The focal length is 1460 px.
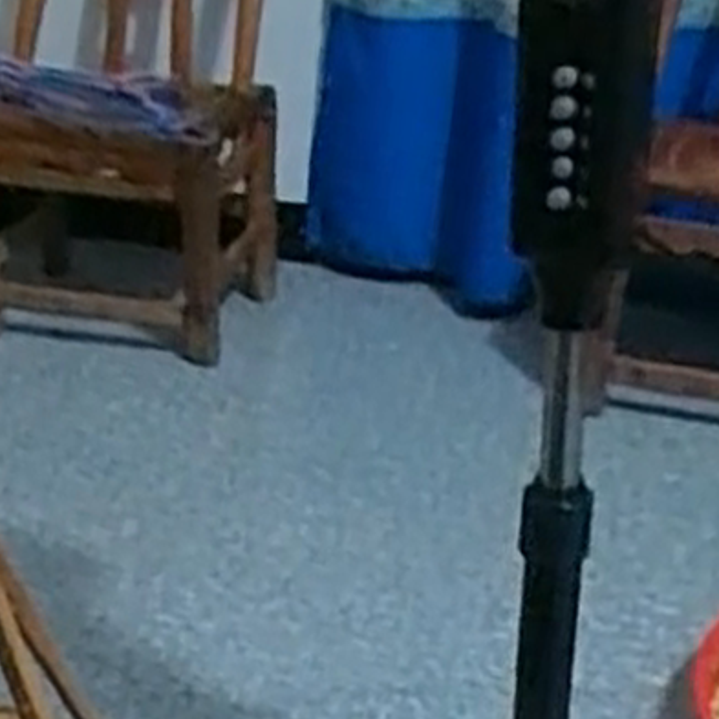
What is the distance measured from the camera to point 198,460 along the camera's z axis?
158.6 centimetres

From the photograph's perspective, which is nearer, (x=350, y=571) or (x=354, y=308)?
(x=350, y=571)

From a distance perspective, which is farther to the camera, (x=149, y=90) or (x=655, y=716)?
(x=149, y=90)

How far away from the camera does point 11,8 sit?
1.877 metres

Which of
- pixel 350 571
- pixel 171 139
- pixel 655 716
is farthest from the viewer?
pixel 171 139

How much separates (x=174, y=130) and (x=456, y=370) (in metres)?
0.454

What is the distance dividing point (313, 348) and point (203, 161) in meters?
0.294

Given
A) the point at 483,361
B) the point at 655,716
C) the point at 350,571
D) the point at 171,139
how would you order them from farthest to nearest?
the point at 483,361
the point at 171,139
the point at 350,571
the point at 655,716

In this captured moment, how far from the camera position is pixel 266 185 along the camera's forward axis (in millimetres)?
1936

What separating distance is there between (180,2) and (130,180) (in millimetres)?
241

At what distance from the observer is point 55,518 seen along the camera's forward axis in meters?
1.441

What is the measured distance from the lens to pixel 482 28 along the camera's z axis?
172.8 centimetres

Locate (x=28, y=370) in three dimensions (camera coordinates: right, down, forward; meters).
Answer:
(-0.397, 0.012, 1.736)

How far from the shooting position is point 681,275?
5.975ft

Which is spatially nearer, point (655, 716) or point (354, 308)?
point (655, 716)

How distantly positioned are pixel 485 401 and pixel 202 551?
450 mm

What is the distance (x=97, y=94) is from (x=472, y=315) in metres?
0.552

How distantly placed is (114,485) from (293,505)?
0.193 meters

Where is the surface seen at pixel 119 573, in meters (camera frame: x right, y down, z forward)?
(-0.231, 0.206, 1.388)

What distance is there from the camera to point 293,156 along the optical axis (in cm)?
191.9

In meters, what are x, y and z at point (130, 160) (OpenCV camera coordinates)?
(-0.255, -0.220, 1.644)

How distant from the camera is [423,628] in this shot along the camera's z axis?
1.356 m

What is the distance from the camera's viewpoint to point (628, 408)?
5.754 feet
